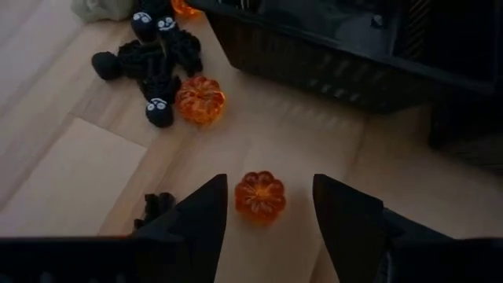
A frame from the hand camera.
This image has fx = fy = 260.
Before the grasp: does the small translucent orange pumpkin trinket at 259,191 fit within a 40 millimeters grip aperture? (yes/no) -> yes
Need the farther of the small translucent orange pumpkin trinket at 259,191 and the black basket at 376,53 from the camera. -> small translucent orange pumpkin trinket
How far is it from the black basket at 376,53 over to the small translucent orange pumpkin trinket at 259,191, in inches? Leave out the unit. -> 2.8
